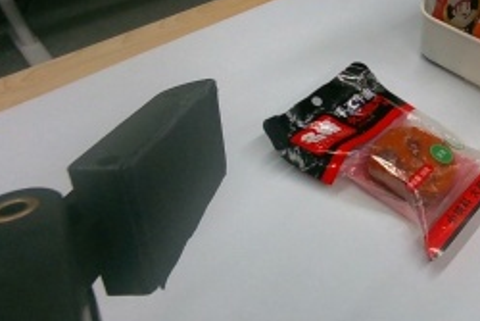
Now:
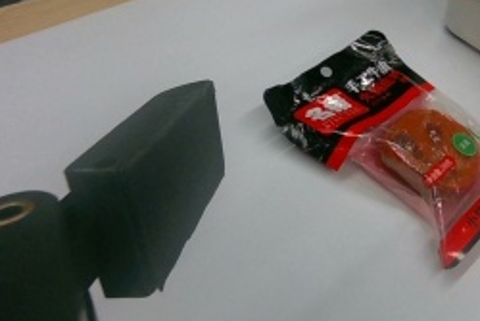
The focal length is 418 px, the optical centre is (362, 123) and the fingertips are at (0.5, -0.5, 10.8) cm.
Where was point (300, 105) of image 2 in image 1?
[295, 131]
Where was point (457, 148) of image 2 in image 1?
[435, 158]
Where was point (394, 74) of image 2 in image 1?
[377, 98]
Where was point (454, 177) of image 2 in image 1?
[433, 182]
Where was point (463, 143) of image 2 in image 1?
[440, 152]
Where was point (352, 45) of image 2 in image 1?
[338, 76]
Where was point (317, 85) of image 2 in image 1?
[309, 113]
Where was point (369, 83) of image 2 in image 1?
[356, 108]
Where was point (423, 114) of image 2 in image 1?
[404, 131]
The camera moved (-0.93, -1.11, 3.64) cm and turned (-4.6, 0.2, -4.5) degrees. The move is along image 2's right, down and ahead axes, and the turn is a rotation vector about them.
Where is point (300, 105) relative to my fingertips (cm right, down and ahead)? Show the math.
Match in image 1: (295, 131)
Lens distortion: small
With the camera's turn undone = (295, 131) rotated by (4.6, -0.2, 4.5) degrees = (294, 92)
Disparity in y = 92 - 105 = -13 px
Pixels from centre = 92 - 123 = -31 px
Depth = (focal length · move down - pixels from centre · move ahead) / disparity = (418 · (-1.11) - (-31) · 3.64) / (-13) = (-463.98 - (-112.84)) / (-13) = -351.14 / (-13) = 27.0 cm
Right of the camera = (x - centre x) · depth / focal length = (300 - 362) · 27.0 / 418 = -4.0 cm
Down from the camera = (y - centre y) · depth / focal length = (105 - 123) · 27.0 / 418 = -1.2 cm
Offset = (right, down, depth) - fingertips = (-4.0, -1.2, 27.0) - (0.5, -0.5, 10.8) = (-4.5, -0.7, 16.2) cm
Between the fingers? no
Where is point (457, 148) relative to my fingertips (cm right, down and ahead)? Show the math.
Match in image 1: (435, 158)
Lens distortion: small
With the camera's turn undone = (435, 158) rotated by (4.6, -0.2, 4.5) degrees = (432, 130)
Disparity in x = 432 - 457 = -25 px
Pixels from centre = 432 - 362 = 70 px
Depth = (focal length · move right - pixels from centre · move ahead) / disparity = (418 · (-0.93) - 70 · 3.64) / (-25) = (-388.74 - 254.8) / (-25) = -643.54 / (-25) = 25.7 cm
Right of the camera = (x - centre x) · depth / focal length = (457 - 362) · 25.7 / 418 = 5.8 cm
Down from the camera = (y - centre y) · depth / focal length = (148 - 123) · 25.7 / 418 = 1.5 cm
Offset = (right, down, depth) - fingertips = (5.8, 1.5, 25.7) - (0.5, -0.5, 10.8) = (5.3, 2.0, 14.9) cm
Between the fingers? no
